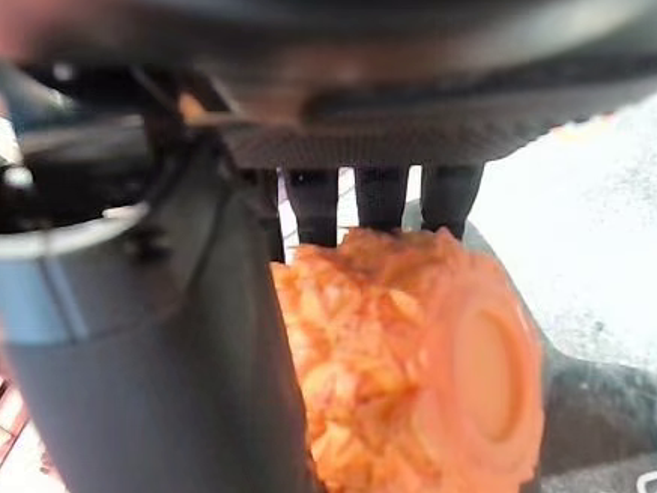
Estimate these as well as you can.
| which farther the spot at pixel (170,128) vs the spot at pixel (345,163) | the spot at pixel (345,163) |
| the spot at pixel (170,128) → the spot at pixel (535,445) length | 9.8 centimetres |
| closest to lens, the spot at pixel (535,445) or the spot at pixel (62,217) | the spot at pixel (62,217) |
